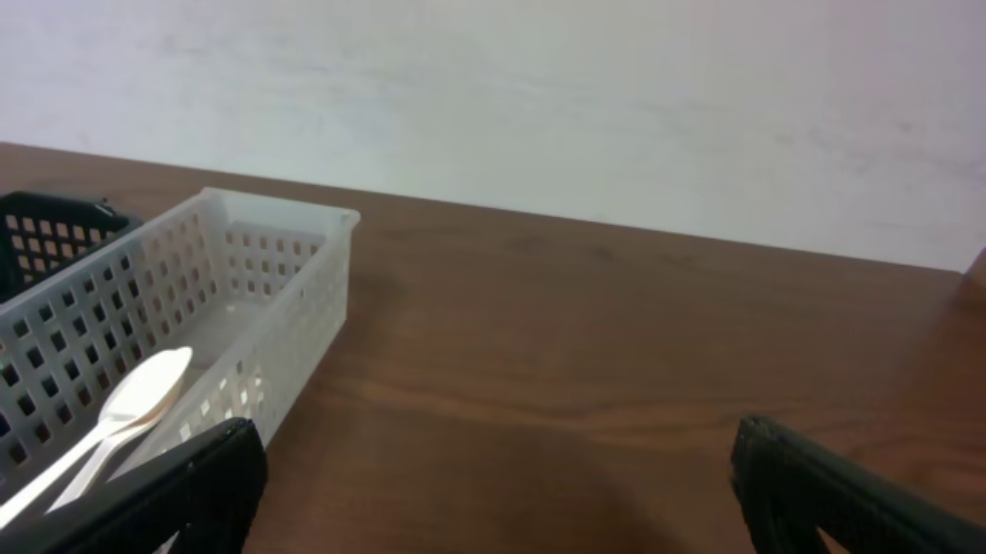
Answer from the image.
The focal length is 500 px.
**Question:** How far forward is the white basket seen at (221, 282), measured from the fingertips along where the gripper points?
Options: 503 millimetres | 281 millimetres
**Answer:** 281 millimetres

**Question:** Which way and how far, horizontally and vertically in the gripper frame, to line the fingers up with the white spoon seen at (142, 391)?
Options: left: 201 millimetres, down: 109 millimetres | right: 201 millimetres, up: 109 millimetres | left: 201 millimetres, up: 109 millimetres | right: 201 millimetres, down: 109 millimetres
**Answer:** left: 201 millimetres, down: 109 millimetres

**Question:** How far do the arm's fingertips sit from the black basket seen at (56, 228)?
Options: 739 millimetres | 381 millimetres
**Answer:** 381 millimetres

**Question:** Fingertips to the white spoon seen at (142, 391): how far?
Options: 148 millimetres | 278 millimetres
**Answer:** 278 millimetres

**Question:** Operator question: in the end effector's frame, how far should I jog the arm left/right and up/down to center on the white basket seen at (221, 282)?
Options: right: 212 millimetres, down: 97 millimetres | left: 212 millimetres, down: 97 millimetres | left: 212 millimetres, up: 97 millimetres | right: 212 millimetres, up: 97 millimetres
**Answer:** left: 212 millimetres, down: 97 millimetres

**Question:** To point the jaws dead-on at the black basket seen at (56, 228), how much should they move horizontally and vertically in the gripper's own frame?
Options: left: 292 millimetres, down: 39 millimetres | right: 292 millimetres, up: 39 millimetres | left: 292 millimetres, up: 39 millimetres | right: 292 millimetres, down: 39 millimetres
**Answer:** left: 292 millimetres, down: 39 millimetres

